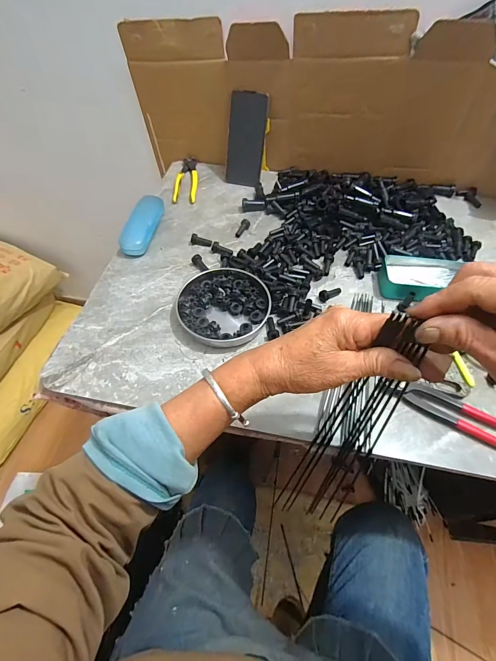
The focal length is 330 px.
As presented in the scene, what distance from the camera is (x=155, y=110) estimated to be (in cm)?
73.9

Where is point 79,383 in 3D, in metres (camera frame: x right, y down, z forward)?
(-0.228, 0.072, 0.448)

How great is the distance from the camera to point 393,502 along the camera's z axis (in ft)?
3.50

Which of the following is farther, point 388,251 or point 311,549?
point 311,549

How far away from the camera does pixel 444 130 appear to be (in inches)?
25.45

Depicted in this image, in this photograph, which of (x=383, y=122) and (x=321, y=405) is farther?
(x=383, y=122)

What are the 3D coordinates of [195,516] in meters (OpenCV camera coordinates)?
(-0.089, 0.317, 0.566)

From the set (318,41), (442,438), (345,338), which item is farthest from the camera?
(318,41)

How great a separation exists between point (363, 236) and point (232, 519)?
1.814ft

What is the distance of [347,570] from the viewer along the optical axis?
1.732ft

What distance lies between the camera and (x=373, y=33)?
1.815 ft

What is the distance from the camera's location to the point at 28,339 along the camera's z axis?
119.6 cm

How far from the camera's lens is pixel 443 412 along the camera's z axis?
1.397 ft

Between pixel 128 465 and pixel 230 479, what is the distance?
0.43 m

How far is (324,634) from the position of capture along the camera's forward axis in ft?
1.55

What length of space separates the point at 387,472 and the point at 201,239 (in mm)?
968

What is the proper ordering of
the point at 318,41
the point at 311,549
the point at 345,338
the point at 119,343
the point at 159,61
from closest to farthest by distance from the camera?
1. the point at 345,338
2. the point at 119,343
3. the point at 318,41
4. the point at 159,61
5. the point at 311,549

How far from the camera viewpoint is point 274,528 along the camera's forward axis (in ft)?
3.39

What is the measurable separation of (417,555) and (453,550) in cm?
67.6

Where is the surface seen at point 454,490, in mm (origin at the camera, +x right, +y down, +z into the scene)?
(565, 437, 908)

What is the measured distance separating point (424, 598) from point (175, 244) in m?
0.70

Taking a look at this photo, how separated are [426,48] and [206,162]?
18.99 inches

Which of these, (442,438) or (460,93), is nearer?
(442,438)
